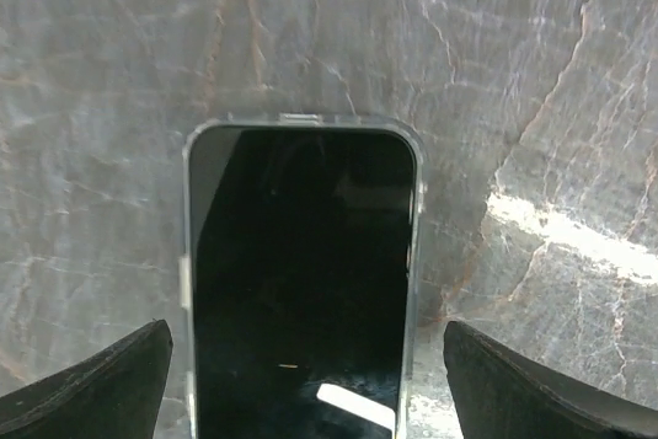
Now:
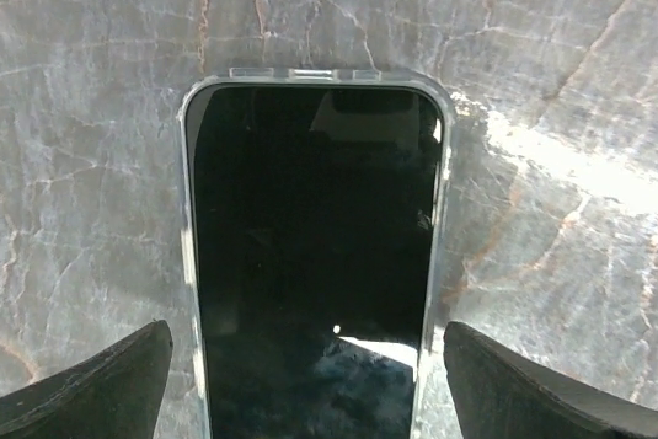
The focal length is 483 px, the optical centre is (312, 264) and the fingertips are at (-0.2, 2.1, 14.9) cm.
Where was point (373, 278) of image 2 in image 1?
[354, 306]
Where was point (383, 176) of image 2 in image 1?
[362, 209]
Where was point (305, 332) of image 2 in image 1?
[291, 357]
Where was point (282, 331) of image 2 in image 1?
[270, 356]
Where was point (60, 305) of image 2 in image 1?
[66, 329]
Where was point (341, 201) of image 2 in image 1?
[325, 232]
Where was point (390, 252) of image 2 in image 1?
[370, 281]
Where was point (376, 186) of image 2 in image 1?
[357, 218]
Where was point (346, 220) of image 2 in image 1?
[329, 250]
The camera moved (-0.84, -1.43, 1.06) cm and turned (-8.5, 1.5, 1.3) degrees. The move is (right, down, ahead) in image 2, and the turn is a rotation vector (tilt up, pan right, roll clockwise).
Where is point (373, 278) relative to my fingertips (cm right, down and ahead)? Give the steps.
Same point in image 1: (354, 306)
Lens distortion: small
Without the rotation = (354, 306) rotated by (8.5, -1.5, -1.3) degrees = (341, 233)
Disparity in y = 233 − 278 = -45 px
Pixels from centre = 233 − 264 = -31 px
Depth = (focal length × move down − pixels from centre × move ahead) / disparity = (483 × (-1.43) − (-31) × 1.06) / (-45) = (-690.69 − (-32.86)) / (-45) = -657.83 / (-45) = 14.6 cm
Right of the camera = (x − centre x) × depth / focal length = (373 − 312) × 14.6 / 483 = 1.8 cm
Down from the camera = (y − centre y) × depth / focal length = (278 − 264) × 14.6 / 483 = 0.4 cm
From the fingertips = (right, down, depth) − fingertips = (1.8, 0.4, 14.6) − (-0.2, 2.1, 14.9) = (2.0, -1.7, -0.3) cm
Is that point where the fingertips would close? maybe
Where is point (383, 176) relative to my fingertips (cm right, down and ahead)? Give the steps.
Same point in image 1: (362, 209)
Lens distortion: small
Without the rotation = (362, 209) rotated by (8.5, -1.5, -1.3) degrees = (348, 134)
Disparity in y = 134 − 176 = -42 px
Pixels from centre = 134 − 264 = -130 px
Depth = (focal length × move down − pixels from centre × move ahead) / disparity = (483 × (-1.43) − (-130) × 1.06) / (-42) = (-690.69 − (-137.8)) / (-42) = -552.89 / (-42) = 13.2 cm
Right of the camera = (x − centre x) × depth / focal length = (383 − 312) × 13.2 / 483 = 1.9 cm
Down from the camera = (y − centre y) × depth / focal length = (176 − 264) × 13.2 / 483 = -2.4 cm
From the fingertips = (right, down, depth) − fingertips = (1.9, -2.4, 13.2) − (-0.2, 2.1, 14.9) = (2.1, -4.5, -1.7) cm
Is that point where the fingertips would close? no
